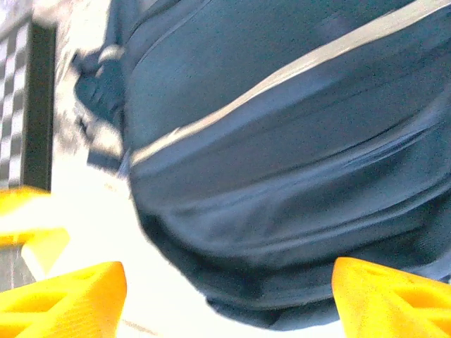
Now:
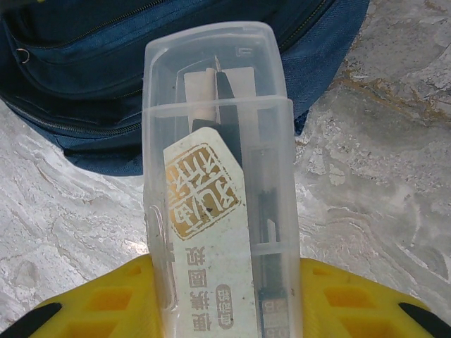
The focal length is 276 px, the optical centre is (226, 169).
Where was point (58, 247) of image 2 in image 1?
out of view
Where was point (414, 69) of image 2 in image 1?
out of view
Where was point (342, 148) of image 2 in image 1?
out of view
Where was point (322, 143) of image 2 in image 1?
out of view
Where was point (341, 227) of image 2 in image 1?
out of view
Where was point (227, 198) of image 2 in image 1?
out of view
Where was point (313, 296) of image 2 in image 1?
on the gripper
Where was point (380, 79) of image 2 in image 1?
out of view
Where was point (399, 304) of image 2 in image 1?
on the gripper
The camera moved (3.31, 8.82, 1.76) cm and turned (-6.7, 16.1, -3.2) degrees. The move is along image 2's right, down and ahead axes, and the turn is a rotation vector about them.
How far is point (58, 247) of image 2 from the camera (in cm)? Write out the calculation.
Match in image 1: out of view, so can't triangulate
Depth by eye: about 27.8 cm
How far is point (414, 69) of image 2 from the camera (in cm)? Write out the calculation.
Match in image 1: out of view, so can't triangulate
Depth by eye: about 19.5 cm
